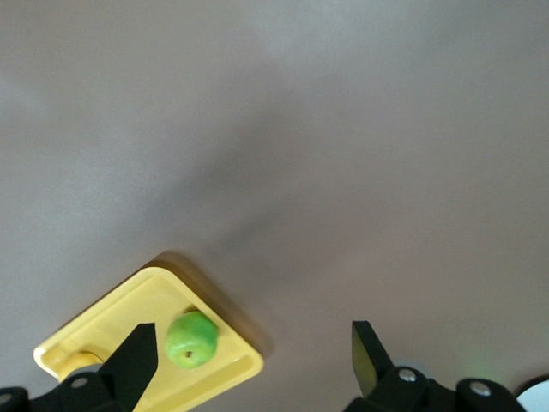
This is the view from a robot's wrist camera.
**How much should the end effector move right or left, up or down, and forward or back to get to the apple?**
Left: 111 mm, then down: 175 mm, then forward: 311 mm

